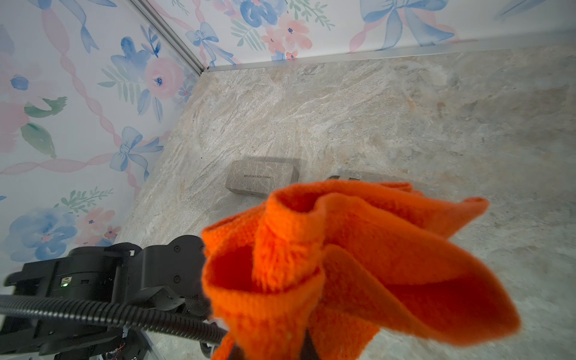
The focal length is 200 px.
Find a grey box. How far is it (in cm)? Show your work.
Position in the image: (255, 178)
Endpoints: (260, 197), (263, 161)
Size in the image = sqrt((263 - 260)**2 + (197 - 161)**2) = 36 px
Physical size ~ 7.2 cm
Depth = focal length * physical size / size in the image = 200 * 7.2 / 36 = 40.0 cm
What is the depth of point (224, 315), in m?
0.07
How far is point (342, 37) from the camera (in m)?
0.46
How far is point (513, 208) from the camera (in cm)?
25.7
